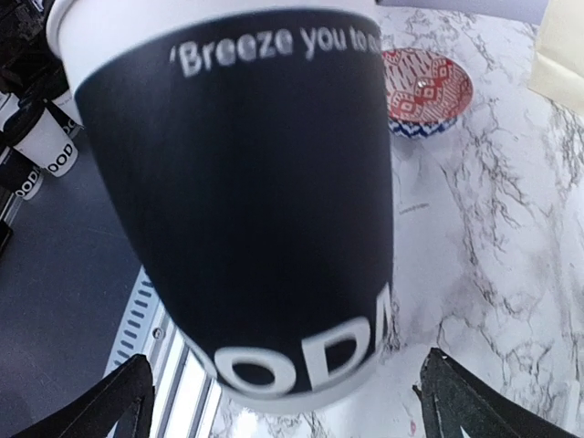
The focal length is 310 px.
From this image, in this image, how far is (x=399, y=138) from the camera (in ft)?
0.979

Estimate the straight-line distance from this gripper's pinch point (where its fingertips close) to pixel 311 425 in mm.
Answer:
140

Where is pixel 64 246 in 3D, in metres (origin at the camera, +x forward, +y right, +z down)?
(0.346, -0.292, 0.039)

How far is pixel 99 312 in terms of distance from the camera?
283 millimetres

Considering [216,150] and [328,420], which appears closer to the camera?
[216,150]

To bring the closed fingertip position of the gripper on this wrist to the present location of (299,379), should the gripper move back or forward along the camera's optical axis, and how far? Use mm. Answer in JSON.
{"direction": "back", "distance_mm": 29}

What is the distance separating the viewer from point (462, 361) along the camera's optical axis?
0.187 m

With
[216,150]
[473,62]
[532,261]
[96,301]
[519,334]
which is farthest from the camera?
[473,62]

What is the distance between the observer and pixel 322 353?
62mm

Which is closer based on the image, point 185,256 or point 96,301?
point 185,256

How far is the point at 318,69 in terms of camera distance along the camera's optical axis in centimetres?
4.1

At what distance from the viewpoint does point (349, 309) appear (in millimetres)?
61

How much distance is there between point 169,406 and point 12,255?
0.388 meters

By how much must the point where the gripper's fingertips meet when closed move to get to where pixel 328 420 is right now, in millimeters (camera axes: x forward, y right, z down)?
(98, 31, 93)

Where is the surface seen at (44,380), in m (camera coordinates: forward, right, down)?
(0.256, -0.279, 0.190)

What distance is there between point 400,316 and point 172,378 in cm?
19.4

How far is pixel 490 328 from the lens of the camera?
19.3 centimetres

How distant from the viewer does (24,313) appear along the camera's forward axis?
31.1 centimetres

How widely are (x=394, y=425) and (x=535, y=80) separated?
1.392ft

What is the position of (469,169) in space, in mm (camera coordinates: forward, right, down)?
(262, 176, -46)

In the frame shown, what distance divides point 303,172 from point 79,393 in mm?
346

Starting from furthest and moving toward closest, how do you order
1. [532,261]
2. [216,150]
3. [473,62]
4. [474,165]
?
[473,62] > [474,165] > [532,261] > [216,150]

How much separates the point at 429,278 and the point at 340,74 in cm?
22.1

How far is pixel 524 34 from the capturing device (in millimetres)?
347

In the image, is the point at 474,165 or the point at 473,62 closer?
the point at 474,165

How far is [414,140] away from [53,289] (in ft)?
1.494

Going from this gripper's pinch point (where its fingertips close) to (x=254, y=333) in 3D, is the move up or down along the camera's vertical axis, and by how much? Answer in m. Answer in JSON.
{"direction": "up", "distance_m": 0.030}
